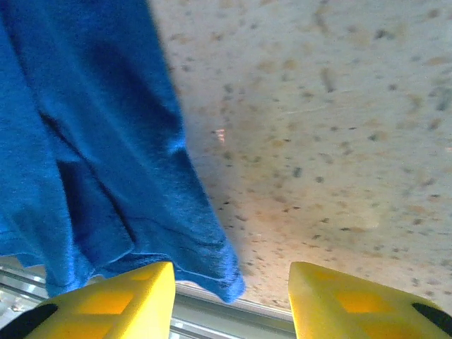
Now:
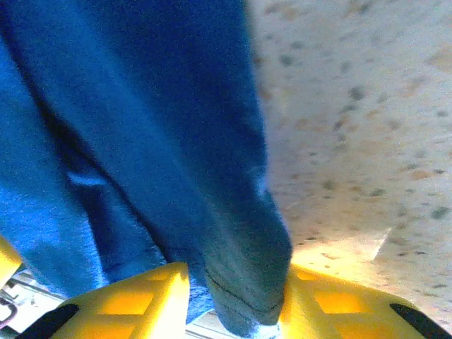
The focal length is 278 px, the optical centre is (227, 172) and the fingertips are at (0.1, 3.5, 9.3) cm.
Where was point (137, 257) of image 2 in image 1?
[102, 222]
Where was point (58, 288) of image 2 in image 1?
[37, 246]
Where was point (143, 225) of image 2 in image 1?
[107, 196]
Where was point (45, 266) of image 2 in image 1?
[27, 228]
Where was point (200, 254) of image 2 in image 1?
[153, 221]
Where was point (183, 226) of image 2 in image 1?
[136, 195]
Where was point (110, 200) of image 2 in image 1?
[82, 175]
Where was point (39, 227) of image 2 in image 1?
[24, 192]
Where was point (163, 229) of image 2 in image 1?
[122, 200]
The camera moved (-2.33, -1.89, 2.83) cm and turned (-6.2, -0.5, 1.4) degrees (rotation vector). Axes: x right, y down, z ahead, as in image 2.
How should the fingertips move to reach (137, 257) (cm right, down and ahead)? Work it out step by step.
Match in image 1: (102, 222)
Lens distortion: small
With the camera's turn undone = (102, 222) rotated by (6.2, 0.5, -1.4) degrees = (107, 194)
Disparity in y = 194 − 257 = -63 px
Pixels from centre = 194 − 172 = 22 px
Depth = (focal length × move down − pixels from centre × move ahead) / disparity = (278 × (-1.89) − 22 × 2.83) / (-63) = (-525.42 − 62.26) / (-63) = -587.68 / (-63) = 9.3 cm
Right of the camera = (x − centre x) × depth / focal length = (137 − 227) × 9.3 / 278 = -3.0 cm
Down from the camera = (y − centre y) × depth / focal length = (257 − 172) × 9.3 / 278 = 2.8 cm
Offset = (right, down, depth) − fingertips = (-3.0, 2.8, 9.3) − (0.1, 3.5, 9.3) = (-3.1, -0.7, 0.0) cm
If I closed now, would that point be between the fingertips? maybe
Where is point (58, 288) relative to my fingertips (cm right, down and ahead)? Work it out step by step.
Match in image 1: (37, 246)
Lens distortion: small
With the camera's turn undone = (37, 246) rotated by (6.2, 0.5, -1.4) degrees = (46, 219)
Disparity in y = 219 − 288 = -69 px
Pixels from centre = 219 − 172 = 47 px
Depth = (focal length × move down − pixels from centre × move ahead) / disparity = (278 × (-1.89) − 47 × 2.83) / (-69) = (-525.42 − 133.01) / (-69) = -658.43 / (-69) = 9.5 cm
Right of the camera ≈ -5.9 cm
Down from the camera ≈ 4.1 cm
Offset = (right, down, depth) − fingertips = (-5.9, 4.1, 9.5) − (0.1, 3.5, 9.3) = (-6.0, 0.6, 0.2) cm
If I closed now, would that point be between the fingertips? no
